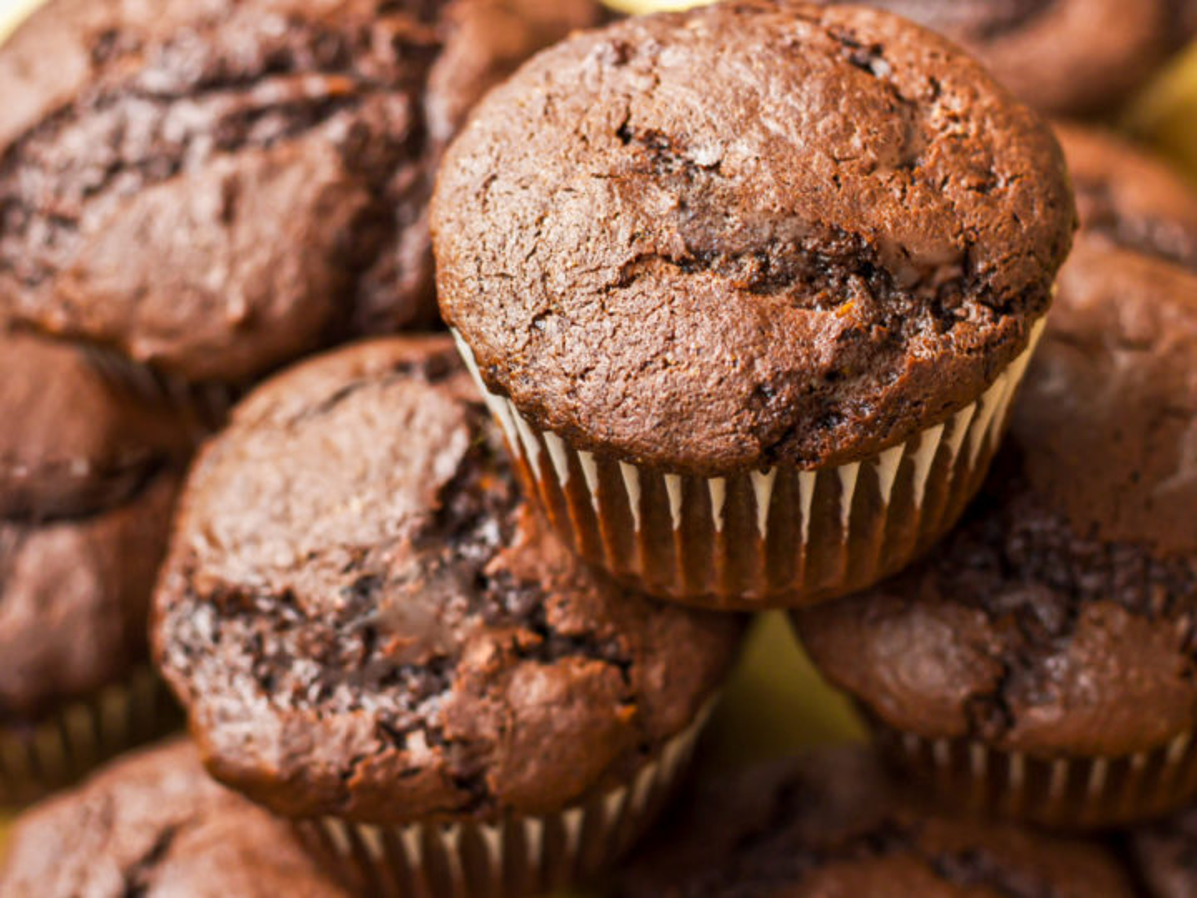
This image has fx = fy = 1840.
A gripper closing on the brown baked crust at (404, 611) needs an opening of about 6.6 cm.
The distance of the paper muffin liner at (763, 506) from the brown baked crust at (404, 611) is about 4.8 cm.
